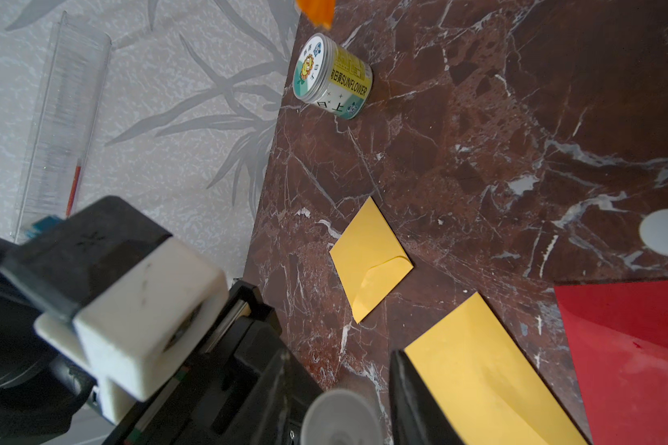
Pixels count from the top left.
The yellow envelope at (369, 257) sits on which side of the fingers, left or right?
right
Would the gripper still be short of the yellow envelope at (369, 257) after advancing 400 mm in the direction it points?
nope
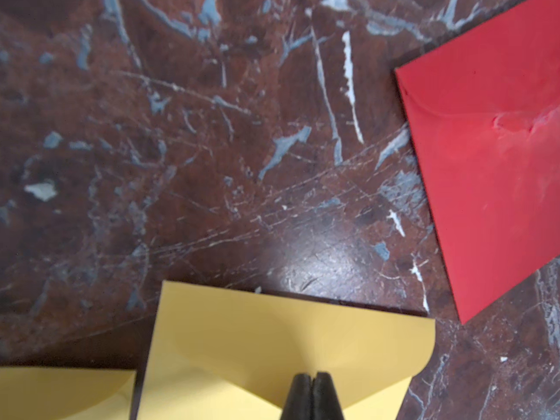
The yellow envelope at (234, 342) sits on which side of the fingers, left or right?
left
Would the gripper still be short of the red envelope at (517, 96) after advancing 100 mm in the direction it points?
nope
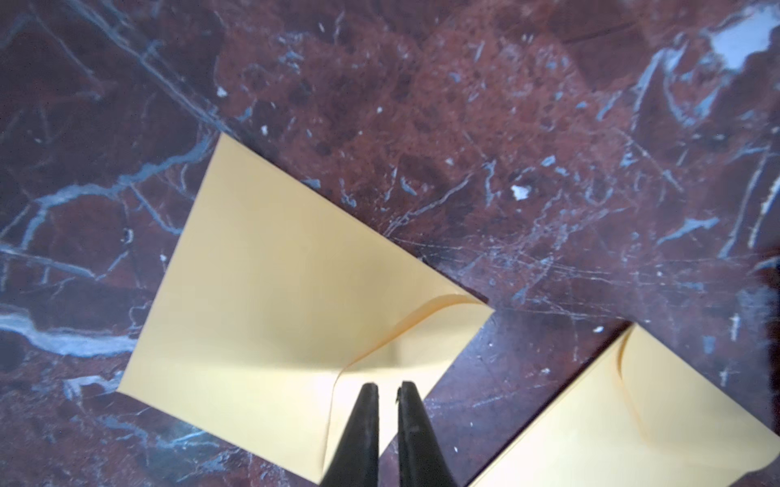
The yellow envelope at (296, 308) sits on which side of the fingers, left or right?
left
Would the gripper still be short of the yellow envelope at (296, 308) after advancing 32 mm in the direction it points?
nope
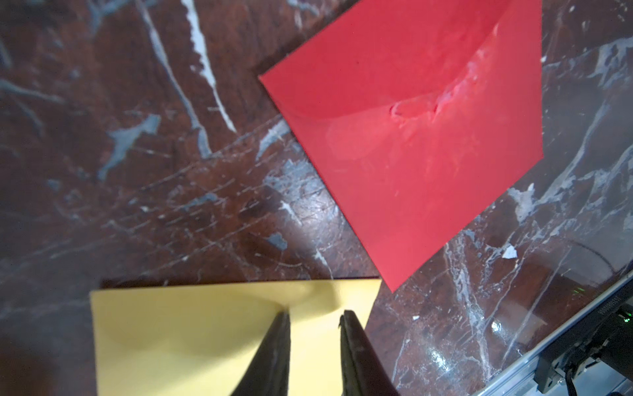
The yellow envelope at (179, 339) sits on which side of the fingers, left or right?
left
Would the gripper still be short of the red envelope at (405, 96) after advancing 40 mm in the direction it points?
nope
